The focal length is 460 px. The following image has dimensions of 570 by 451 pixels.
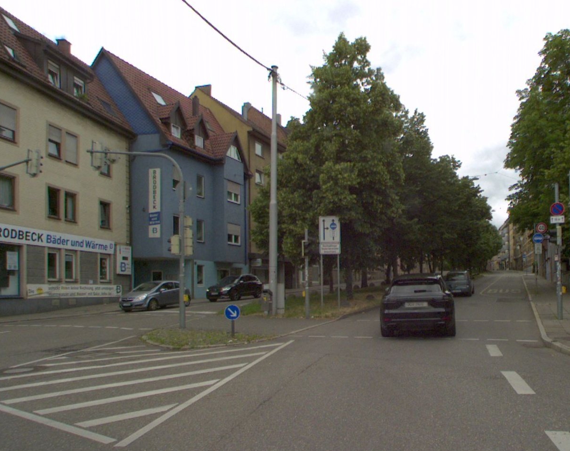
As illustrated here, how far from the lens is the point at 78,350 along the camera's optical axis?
11898mm

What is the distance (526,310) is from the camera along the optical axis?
55.5 feet

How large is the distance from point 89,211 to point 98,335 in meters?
16.1

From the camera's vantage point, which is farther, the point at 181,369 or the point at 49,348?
the point at 49,348

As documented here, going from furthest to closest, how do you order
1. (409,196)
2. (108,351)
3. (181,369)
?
1. (409,196)
2. (108,351)
3. (181,369)

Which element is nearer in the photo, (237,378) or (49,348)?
(237,378)

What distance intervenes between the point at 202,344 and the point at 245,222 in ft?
94.1

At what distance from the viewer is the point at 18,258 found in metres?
24.6

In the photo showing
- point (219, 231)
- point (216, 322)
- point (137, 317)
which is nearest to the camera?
point (216, 322)

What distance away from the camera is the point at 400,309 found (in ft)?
35.4

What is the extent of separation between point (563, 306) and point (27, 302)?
969 inches

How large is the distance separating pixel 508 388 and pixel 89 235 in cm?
2723

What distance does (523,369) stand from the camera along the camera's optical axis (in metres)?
6.91

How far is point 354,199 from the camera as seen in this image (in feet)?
66.0

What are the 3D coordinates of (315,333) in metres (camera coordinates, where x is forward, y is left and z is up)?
(13.16, -0.94, -3.10)

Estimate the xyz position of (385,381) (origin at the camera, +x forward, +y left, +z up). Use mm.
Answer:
(6622, -1542, -2330)

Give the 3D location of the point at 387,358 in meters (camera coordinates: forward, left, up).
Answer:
(8.56, -2.04, -2.55)

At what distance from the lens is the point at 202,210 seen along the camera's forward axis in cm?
3574

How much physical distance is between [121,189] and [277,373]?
88.3ft

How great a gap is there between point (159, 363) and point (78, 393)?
2.40m

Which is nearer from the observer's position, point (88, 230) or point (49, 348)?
point (49, 348)

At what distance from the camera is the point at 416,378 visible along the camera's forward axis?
21.9ft

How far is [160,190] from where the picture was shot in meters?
32.4
